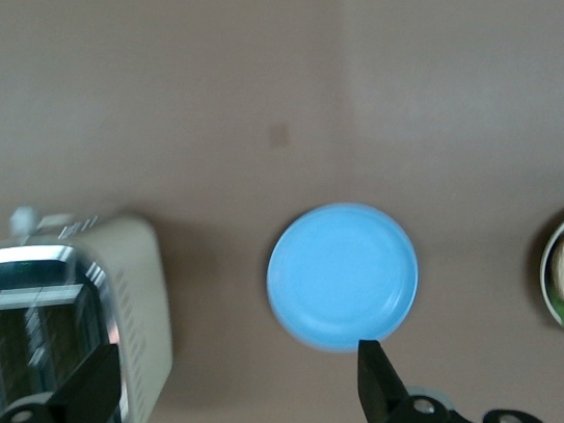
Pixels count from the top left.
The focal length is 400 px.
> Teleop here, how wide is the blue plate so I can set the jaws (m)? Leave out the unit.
0.199
